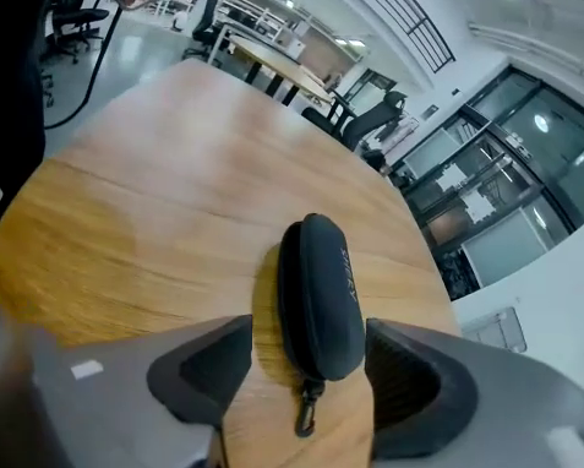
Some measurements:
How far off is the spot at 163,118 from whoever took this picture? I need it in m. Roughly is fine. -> About 0.20 m
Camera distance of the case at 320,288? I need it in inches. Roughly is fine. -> About 5 in
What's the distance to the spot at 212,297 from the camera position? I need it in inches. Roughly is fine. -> About 5 in
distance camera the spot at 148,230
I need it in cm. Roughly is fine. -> About 13 cm
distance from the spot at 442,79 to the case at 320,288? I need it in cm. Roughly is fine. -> About 532 cm
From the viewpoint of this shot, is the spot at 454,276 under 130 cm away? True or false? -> False
